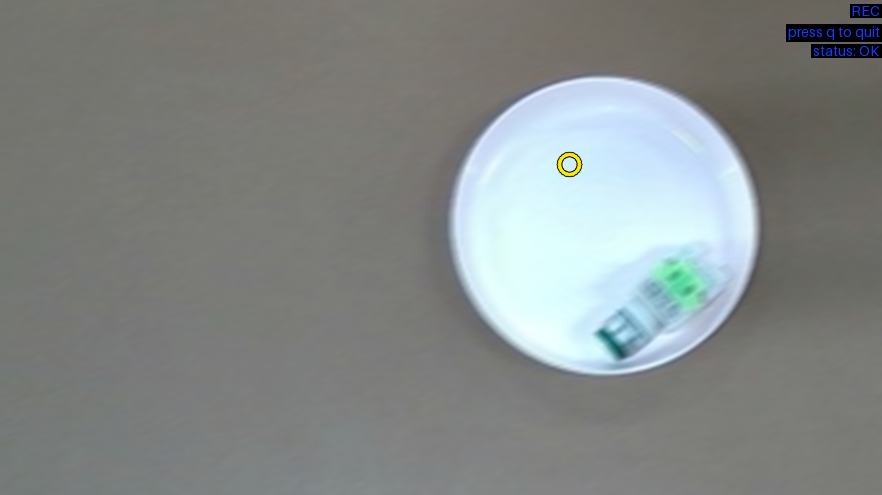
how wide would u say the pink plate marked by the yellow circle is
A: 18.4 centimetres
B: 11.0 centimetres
A
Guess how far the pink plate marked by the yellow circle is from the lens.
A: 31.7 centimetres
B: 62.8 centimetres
B
